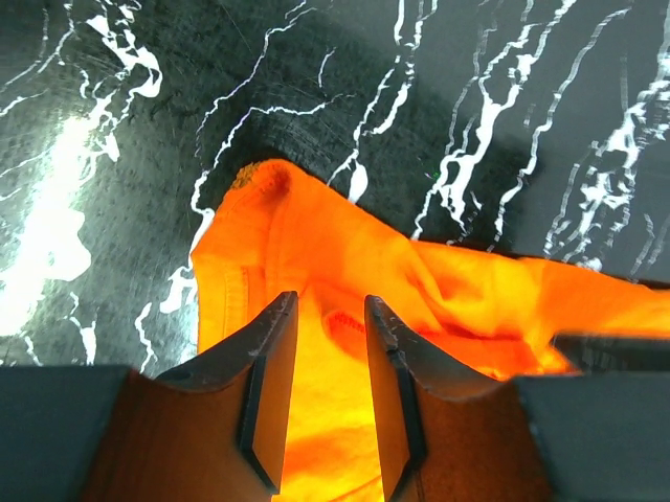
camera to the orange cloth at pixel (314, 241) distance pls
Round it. Its depth is about 18 cm.
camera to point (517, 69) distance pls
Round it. Its depth is about 21 cm.
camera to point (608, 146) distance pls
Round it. Its depth is about 24 cm.
